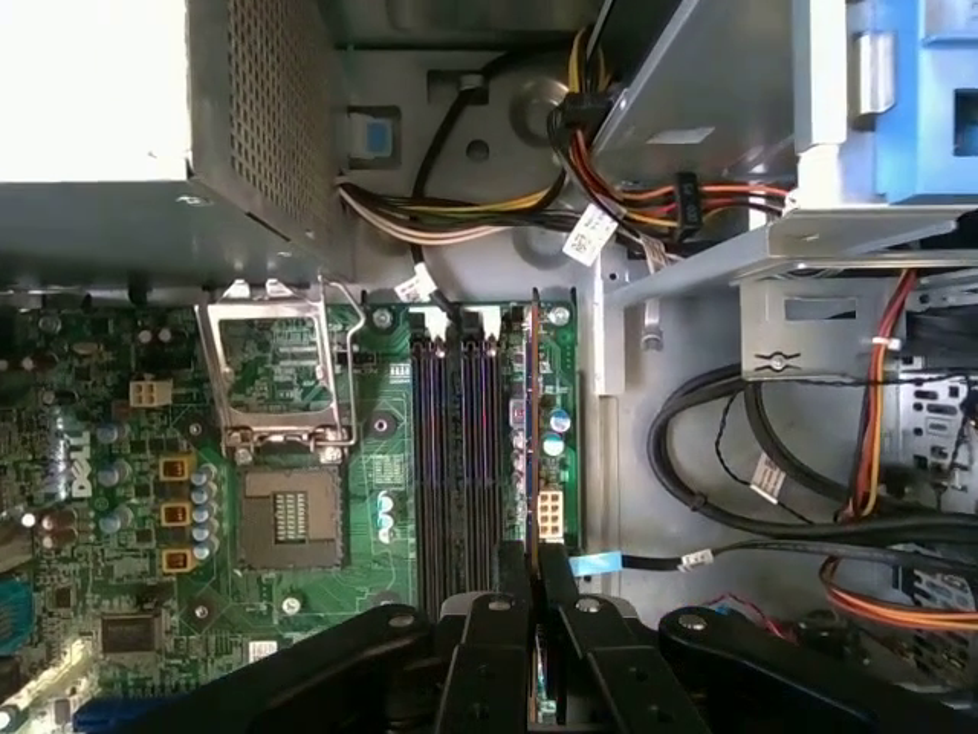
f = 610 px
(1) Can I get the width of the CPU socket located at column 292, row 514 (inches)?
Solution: Approximately 1.6in
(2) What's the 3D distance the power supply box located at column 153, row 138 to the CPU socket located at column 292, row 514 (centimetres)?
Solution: Approximately 17.4cm
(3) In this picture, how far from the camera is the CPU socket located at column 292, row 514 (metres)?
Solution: Approximately 0.244m
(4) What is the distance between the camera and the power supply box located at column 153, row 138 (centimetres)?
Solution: Approximately 10.2cm
